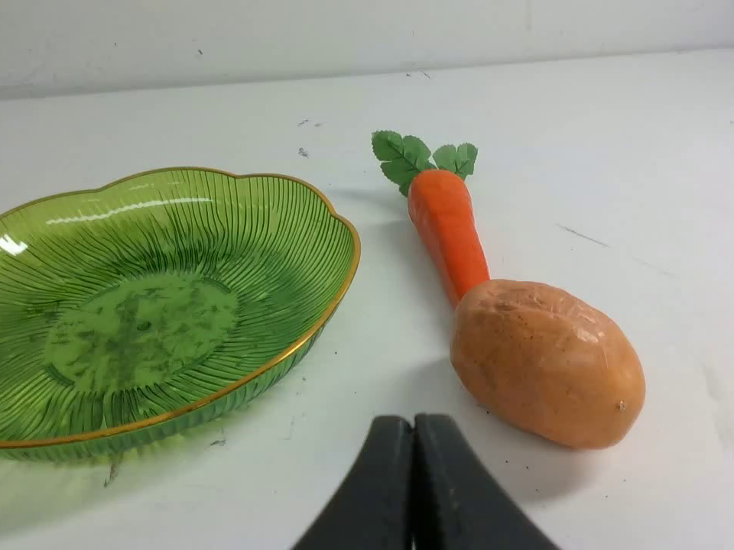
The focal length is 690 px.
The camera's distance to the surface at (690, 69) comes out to twenty-six inches.
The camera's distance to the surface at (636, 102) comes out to twenty-four inches.
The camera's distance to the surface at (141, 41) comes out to twenty-nine inches.
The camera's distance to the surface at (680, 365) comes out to thirteen inches.
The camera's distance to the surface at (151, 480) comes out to twelve inches.
